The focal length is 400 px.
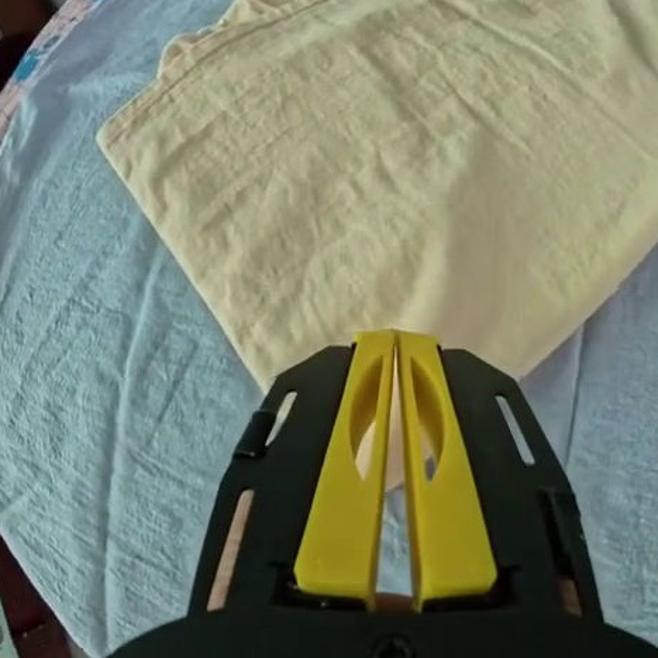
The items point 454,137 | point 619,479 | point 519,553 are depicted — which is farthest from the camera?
point 454,137

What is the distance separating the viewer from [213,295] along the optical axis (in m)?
0.237

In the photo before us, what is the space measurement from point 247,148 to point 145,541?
27.0 cm

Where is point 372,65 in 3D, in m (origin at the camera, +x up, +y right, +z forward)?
(0.192, 0.026, 0.254)

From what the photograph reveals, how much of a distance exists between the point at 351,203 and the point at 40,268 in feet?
0.906

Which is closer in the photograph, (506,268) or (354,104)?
(506,268)

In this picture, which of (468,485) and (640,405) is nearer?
(468,485)

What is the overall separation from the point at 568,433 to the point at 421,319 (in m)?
0.104

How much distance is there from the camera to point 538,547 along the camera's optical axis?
5.8cm

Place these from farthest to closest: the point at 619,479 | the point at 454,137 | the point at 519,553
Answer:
1. the point at 454,137
2. the point at 619,479
3. the point at 519,553

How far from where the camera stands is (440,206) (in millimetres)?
219

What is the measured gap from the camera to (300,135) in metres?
0.251

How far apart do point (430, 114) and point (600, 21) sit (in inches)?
8.06

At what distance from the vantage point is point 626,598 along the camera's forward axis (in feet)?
0.509

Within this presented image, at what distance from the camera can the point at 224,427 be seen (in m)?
0.233

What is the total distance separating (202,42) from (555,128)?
0.284m

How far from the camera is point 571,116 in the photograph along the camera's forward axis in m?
0.217

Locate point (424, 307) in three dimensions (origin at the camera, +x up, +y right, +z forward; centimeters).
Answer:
(1.2, 5.1, 20.7)

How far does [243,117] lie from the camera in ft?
0.865

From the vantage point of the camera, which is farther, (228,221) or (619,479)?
(228,221)

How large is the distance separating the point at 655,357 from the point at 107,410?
14.00 inches

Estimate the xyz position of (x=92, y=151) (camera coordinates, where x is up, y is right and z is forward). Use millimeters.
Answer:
(161, -223, 316)

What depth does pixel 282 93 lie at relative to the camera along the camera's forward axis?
10.31 inches
